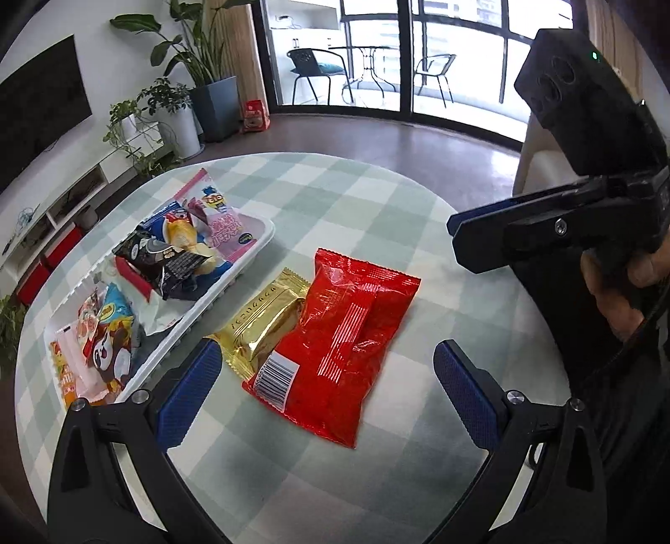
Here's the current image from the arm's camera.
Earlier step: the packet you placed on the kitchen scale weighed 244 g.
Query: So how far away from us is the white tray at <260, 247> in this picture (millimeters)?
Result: 218
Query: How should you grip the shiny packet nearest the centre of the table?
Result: Gently, without crushing or bursting it.
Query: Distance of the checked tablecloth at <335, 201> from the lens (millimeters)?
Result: 303
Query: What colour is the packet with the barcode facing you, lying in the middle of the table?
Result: The packet is red.
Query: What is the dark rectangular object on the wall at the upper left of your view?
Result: It is a flat-screen television.
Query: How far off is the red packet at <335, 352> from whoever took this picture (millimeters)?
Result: 147
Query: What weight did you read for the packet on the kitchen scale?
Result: The packet weighed 244 g.
